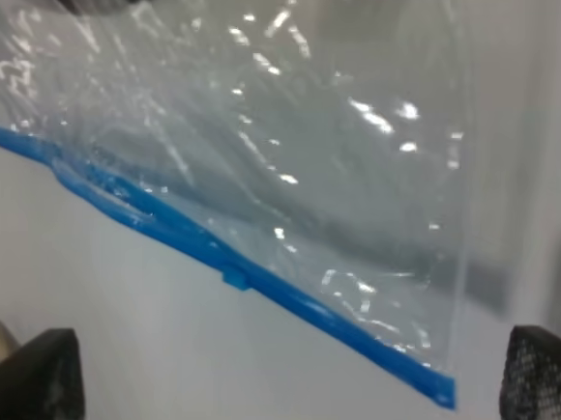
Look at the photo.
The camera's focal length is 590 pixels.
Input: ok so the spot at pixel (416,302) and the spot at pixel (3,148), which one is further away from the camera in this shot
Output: The spot at pixel (3,148).
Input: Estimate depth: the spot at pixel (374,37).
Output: 151 mm.
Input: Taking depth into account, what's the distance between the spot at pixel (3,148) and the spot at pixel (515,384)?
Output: 355 mm.
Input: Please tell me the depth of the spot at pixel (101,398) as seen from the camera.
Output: 372 mm.
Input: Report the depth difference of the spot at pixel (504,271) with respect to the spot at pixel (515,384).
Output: 29 mm.
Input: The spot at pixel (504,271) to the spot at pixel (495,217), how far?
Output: 14 mm.
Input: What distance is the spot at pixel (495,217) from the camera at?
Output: 141 mm.
